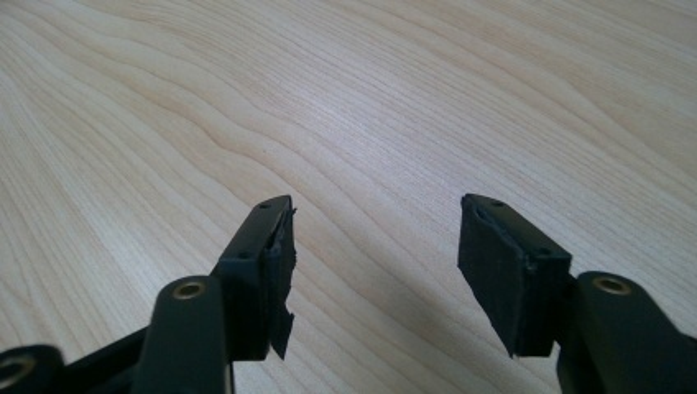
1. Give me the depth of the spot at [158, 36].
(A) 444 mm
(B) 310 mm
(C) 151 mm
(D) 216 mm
D
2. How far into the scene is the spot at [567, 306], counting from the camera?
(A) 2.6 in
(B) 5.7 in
A
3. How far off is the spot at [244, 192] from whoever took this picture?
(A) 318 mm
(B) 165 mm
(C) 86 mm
B
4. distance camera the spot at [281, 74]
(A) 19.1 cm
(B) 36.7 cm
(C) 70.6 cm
A
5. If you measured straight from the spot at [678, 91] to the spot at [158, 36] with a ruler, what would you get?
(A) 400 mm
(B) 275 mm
B
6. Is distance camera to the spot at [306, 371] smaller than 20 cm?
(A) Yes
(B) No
A
